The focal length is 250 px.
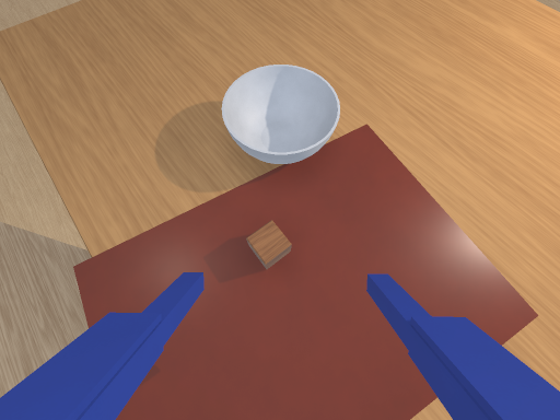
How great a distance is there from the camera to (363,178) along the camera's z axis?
0.330 metres

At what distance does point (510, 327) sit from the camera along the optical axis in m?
0.261

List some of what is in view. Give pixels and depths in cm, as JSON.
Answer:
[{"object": "block", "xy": [269, 244], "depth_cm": 25.9}, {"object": "bowl", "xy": [280, 113], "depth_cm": 36.4}]

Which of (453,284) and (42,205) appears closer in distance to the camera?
(453,284)

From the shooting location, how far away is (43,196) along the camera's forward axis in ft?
3.768

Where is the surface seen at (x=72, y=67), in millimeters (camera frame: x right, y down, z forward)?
(-345, -238, 412)

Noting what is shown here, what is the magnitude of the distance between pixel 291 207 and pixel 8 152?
5.536ft

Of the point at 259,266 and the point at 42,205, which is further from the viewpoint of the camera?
the point at 42,205

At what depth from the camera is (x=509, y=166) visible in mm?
339

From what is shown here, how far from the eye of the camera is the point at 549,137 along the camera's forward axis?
0.358m

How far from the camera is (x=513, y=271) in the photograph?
0.932 feet

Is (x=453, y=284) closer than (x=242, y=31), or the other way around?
(x=453, y=284)

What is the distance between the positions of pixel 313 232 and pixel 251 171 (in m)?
0.118

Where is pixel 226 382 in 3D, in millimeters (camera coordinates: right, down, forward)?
(-52, 168, 242)

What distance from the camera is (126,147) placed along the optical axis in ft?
1.147

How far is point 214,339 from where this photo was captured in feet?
0.840

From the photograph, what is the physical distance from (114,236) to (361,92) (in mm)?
406

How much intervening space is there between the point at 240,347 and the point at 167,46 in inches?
19.21
